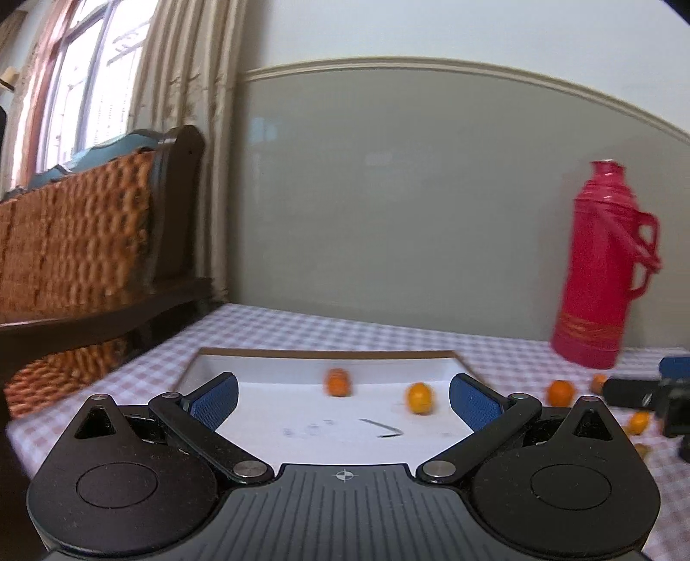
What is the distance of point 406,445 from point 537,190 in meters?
0.540

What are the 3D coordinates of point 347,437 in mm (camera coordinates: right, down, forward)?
(2, 137, 297)

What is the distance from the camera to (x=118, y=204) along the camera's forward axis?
0.540 meters

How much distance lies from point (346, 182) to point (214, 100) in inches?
14.58

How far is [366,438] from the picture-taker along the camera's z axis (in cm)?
29.8

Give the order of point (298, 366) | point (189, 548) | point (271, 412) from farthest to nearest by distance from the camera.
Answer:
point (298, 366) > point (271, 412) > point (189, 548)

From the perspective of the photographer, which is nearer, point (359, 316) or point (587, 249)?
point (587, 249)

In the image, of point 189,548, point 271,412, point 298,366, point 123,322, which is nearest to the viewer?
point 189,548

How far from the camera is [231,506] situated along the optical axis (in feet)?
0.157

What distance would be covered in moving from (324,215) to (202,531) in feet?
2.117

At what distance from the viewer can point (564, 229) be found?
0.535 m

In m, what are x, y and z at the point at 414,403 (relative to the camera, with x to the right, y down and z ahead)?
(0.075, 0.115, 0.333)

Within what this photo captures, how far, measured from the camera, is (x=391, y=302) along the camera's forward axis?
2.159ft

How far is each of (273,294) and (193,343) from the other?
0.267 m

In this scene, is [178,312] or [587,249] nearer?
[587,249]

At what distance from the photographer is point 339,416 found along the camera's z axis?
0.330m

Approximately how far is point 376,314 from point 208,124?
22.19 inches

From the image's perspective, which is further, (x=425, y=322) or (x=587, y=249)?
(x=425, y=322)

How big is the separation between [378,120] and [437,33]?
0.891ft

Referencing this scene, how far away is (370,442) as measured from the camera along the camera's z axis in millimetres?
293

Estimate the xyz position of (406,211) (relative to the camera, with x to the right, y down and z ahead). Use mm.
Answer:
(119, -169, 610)

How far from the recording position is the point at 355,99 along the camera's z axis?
57.8 cm

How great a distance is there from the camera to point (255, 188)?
671 millimetres
